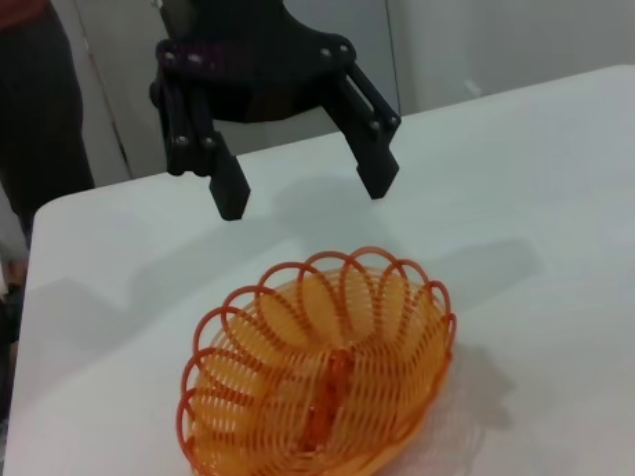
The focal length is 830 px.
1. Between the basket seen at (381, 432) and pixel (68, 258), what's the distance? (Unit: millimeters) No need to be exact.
326
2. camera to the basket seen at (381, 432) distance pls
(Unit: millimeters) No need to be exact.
412
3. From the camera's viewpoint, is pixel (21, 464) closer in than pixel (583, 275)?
yes
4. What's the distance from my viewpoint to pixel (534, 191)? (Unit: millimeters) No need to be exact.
637
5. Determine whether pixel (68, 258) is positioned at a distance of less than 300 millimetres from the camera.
no
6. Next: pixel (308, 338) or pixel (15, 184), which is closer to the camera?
pixel (308, 338)
